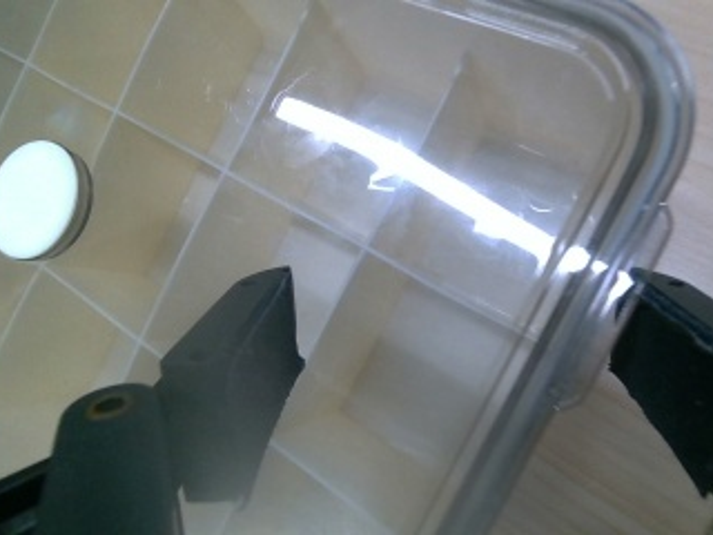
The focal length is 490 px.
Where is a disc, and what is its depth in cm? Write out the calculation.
Pixel: (36, 199)
Endpoints: (38, 141), (38, 259)
Apparent span = 259 - 141 = 118 px
Physical span ~ 3.5 cm
Depth = focal length * physical span / apparent span = 490 * 3.5 / 118 = 14.5 cm
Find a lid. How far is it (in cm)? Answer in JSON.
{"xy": [386, 101], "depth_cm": 19.3}
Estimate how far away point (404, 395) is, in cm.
17.8
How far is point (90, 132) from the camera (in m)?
0.195
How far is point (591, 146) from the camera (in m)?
0.153
